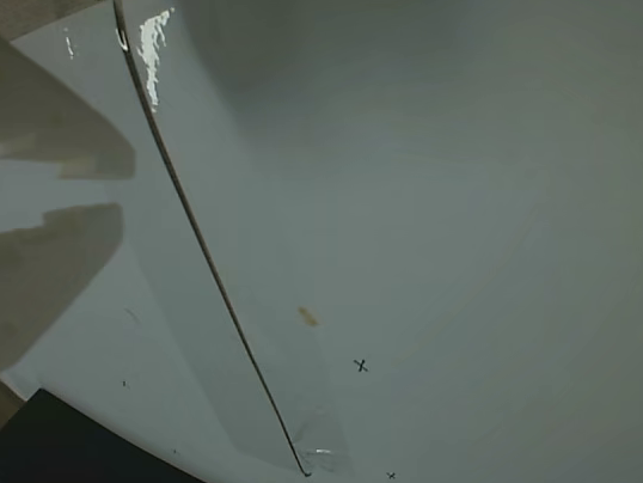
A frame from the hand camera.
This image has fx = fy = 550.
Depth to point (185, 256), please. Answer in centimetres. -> Depth: 11.3 centimetres.
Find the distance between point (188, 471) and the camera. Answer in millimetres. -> Roughly 214 millimetres.
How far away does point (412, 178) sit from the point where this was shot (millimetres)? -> 76 millimetres, roughly.
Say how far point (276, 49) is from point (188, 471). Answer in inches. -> I get 7.7 inches.
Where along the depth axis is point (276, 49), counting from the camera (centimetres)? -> Estimated at 7.3 centimetres.
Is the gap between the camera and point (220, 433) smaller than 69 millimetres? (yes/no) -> No
